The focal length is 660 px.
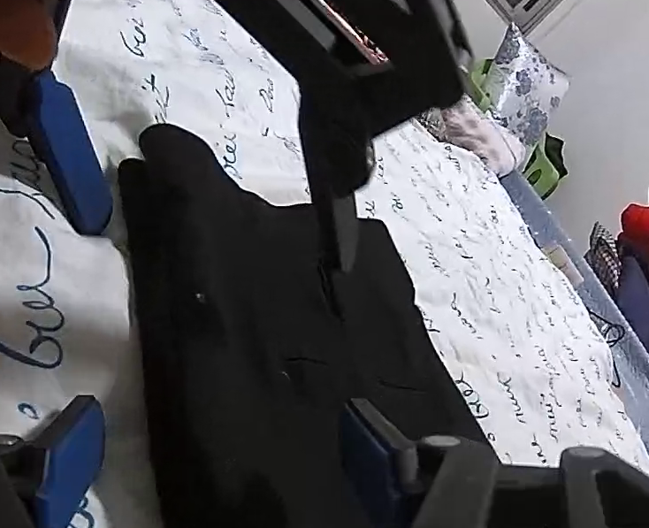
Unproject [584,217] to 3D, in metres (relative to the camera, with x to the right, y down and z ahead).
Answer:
(1.272, -0.221, 3.044)

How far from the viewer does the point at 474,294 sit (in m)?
0.405

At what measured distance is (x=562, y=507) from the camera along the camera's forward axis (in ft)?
0.256

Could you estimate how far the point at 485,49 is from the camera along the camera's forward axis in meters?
2.856

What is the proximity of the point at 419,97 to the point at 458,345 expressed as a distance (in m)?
0.190

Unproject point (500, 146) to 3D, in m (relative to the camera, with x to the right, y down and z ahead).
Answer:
(0.450, -0.292, 1.611)

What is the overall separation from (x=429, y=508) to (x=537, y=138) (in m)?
3.003

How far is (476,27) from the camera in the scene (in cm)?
277.2

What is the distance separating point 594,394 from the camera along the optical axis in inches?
20.91

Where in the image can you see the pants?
(270, 327)

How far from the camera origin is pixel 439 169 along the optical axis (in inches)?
24.42

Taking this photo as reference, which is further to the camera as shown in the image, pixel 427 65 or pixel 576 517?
pixel 427 65

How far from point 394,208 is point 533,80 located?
258.3 cm

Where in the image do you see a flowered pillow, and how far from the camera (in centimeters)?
(530,80), 270.3 centimeters

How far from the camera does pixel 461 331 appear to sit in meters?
0.345

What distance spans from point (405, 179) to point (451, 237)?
2.08 inches

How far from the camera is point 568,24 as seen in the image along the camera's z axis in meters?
2.987
